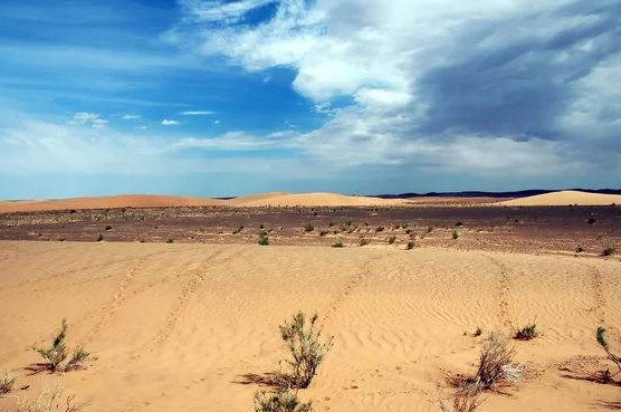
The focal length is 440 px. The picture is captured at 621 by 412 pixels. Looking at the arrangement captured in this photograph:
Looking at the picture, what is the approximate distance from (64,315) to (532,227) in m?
31.3

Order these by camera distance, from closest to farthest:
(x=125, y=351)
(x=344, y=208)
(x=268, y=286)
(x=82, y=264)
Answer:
(x=125, y=351) → (x=268, y=286) → (x=82, y=264) → (x=344, y=208)

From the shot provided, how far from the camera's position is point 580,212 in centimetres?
4899

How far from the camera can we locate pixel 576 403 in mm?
6250

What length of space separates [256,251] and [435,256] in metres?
6.65

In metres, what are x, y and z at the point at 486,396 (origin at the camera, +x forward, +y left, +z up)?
(6.50, -2.63, -2.85)

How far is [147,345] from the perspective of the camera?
939cm

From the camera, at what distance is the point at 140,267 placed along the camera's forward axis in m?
14.3

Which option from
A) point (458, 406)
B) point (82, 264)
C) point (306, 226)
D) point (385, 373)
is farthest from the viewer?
point (306, 226)

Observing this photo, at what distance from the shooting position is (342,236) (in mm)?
27503

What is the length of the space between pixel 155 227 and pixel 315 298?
27.0 meters

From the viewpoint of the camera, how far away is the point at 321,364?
8.04m

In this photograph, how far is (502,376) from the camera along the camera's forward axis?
700 centimetres

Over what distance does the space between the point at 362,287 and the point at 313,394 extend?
5.77m

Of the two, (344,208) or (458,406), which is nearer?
(458,406)

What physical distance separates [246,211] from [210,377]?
55338mm

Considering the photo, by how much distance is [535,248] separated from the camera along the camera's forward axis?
2061cm

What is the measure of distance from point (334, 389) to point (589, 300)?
314 inches

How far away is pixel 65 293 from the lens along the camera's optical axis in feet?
40.4

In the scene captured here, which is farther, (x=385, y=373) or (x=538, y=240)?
(x=538, y=240)

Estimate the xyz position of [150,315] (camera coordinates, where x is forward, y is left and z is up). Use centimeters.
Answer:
(1091, 401, -274)

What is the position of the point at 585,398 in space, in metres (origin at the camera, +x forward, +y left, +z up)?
(6.41, -4.05, -2.83)

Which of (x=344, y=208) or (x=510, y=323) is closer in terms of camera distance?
(x=510, y=323)
